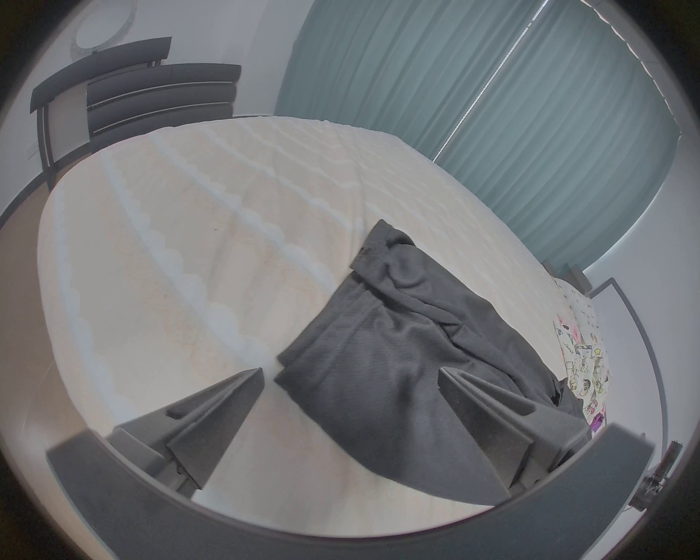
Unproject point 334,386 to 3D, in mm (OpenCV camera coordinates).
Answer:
(-8, 56, 90)

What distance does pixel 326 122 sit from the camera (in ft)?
1.653

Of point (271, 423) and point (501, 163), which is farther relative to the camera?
point (501, 163)

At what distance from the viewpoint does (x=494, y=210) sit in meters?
1.224

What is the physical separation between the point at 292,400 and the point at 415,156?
975 millimetres

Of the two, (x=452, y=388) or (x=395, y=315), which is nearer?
(x=452, y=388)

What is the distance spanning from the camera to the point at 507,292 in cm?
30.4

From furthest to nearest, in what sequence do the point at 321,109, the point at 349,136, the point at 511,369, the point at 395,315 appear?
1. the point at 321,109
2. the point at 349,136
3. the point at 511,369
4. the point at 395,315

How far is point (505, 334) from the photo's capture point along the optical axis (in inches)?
7.83

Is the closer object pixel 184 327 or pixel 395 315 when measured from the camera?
pixel 184 327

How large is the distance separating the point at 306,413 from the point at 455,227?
410mm

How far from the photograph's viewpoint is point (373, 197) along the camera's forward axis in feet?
0.895

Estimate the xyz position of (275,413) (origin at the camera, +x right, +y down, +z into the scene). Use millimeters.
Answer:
(-36, 66, 78)

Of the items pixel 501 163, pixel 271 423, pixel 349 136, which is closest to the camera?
pixel 271 423

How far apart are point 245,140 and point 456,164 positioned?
4.923 feet

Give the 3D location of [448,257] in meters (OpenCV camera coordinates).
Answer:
(0.150, -0.034, 0.264)

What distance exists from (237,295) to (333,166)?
28.2 cm

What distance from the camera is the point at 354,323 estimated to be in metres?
0.121

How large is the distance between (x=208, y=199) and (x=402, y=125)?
1620 millimetres

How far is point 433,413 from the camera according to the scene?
0.339 feet

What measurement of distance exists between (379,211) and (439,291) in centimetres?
13.8

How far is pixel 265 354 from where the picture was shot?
9.5cm

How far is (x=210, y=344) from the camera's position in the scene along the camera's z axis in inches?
3.38
